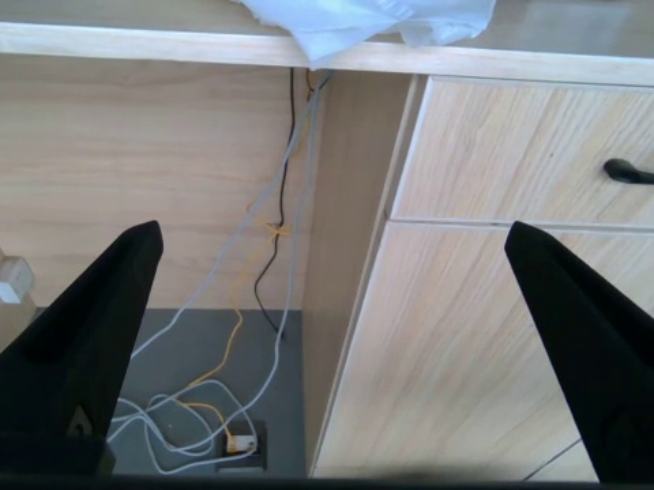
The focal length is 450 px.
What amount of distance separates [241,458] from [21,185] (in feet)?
2.478

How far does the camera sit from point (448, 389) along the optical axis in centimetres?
61.7

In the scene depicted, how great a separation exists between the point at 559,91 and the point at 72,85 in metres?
0.793

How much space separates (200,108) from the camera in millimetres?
839

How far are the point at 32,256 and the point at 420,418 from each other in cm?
96.4

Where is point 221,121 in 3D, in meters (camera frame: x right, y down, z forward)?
(-0.197, -0.231, 0.862)

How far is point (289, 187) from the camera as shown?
3.182 ft

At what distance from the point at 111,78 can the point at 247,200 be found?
1.144 ft

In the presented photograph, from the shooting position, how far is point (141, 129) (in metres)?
0.862

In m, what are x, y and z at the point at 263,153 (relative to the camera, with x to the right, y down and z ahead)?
(-0.123, -0.181, 0.912)

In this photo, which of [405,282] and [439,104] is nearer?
[439,104]

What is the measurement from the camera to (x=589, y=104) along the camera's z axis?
1.019ft

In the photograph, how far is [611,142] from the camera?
1.095ft

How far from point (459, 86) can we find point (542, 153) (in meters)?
0.090

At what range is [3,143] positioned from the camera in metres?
0.861

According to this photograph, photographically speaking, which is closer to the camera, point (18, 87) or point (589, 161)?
point (589, 161)

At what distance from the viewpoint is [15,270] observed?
1.036 meters

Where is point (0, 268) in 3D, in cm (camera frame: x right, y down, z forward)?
(-75.4, 5.5, 103.2)

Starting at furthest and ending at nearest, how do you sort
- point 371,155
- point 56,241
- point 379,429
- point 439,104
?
1. point 56,241
2. point 379,429
3. point 371,155
4. point 439,104

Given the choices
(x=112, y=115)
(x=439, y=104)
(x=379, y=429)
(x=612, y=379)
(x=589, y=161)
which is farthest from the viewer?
(x=112, y=115)

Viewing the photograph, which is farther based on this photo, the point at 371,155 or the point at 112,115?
the point at 112,115

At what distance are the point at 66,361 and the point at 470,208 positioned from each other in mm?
337

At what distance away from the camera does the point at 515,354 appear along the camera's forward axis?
55.4cm
